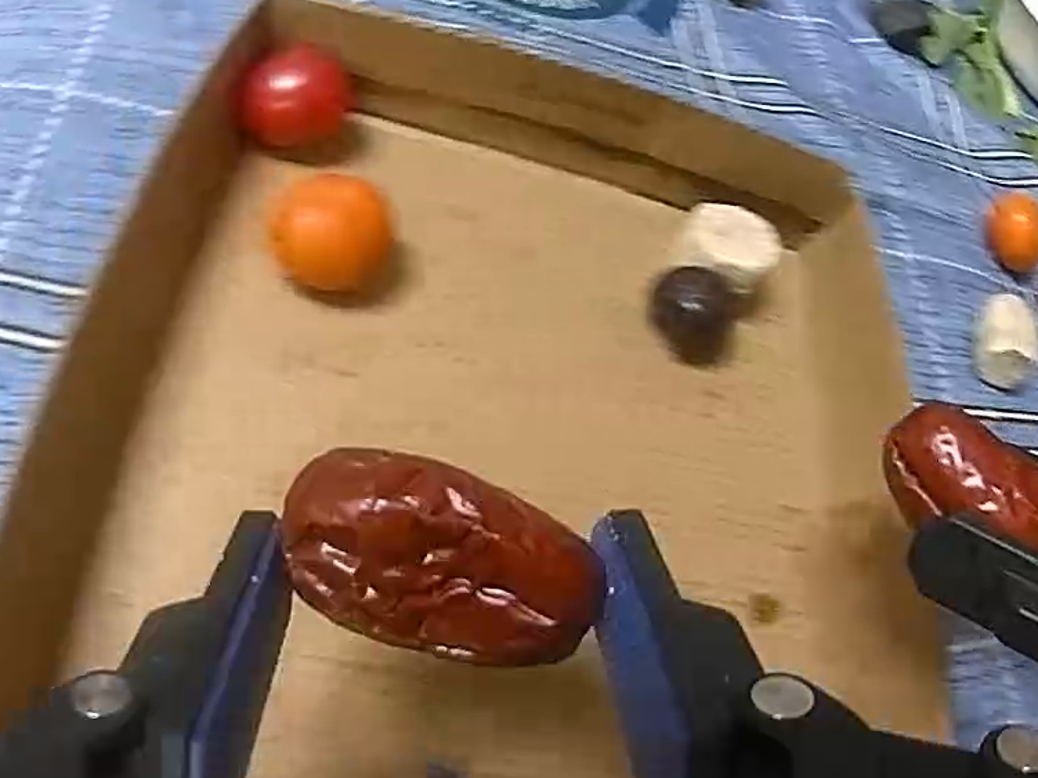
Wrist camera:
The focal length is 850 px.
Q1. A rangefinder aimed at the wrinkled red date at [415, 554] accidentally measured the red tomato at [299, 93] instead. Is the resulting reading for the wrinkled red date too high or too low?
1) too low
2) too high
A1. 2)

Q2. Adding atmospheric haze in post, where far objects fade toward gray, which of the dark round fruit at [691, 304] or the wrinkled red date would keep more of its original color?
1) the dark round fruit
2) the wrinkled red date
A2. 2)

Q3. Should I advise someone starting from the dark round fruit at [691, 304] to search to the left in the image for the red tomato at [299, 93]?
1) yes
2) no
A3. 1)

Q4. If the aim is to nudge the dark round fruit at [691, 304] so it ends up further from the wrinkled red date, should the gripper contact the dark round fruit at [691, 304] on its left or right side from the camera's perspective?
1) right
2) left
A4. 2)

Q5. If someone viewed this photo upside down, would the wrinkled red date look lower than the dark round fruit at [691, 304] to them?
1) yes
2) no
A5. 2)

